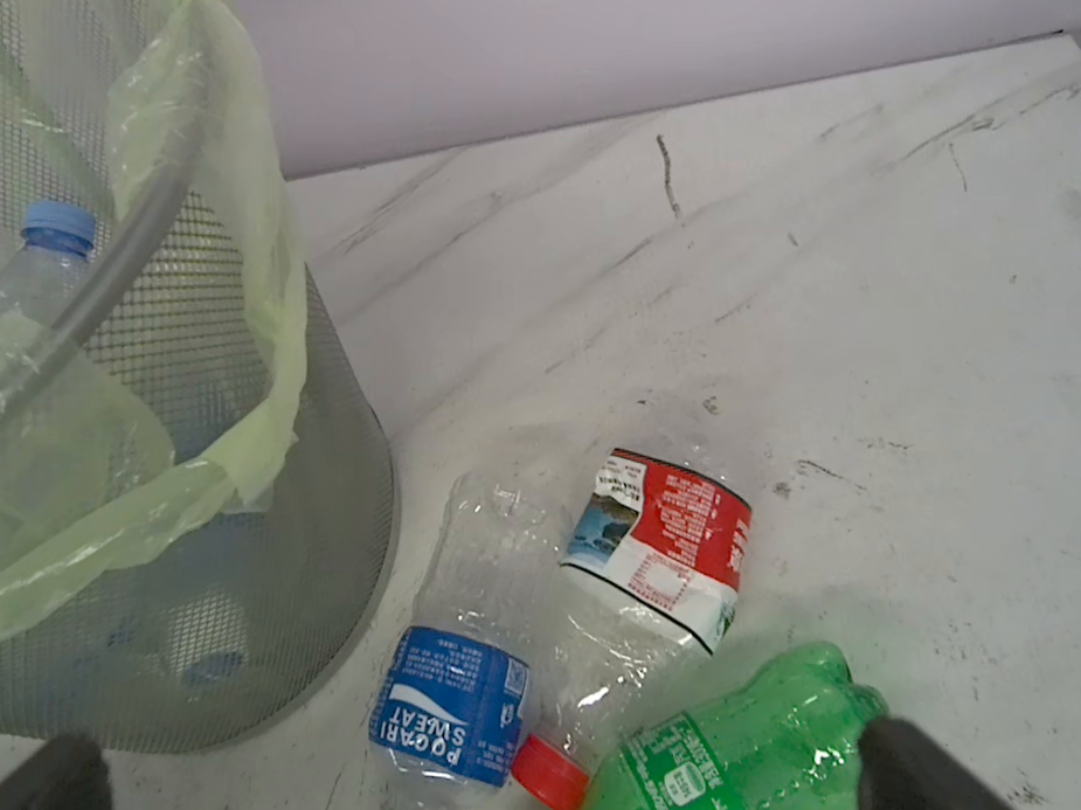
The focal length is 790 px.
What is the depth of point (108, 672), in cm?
26.9
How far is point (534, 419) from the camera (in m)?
0.46
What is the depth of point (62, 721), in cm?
28.7
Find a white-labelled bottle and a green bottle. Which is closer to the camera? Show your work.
White-labelled bottle: pixel (637, 611), depth ≈ 35.2 cm
Green bottle: pixel (722, 791), depth ≈ 29.2 cm
Comparison: 29.2 < 35.2
Closer: green bottle
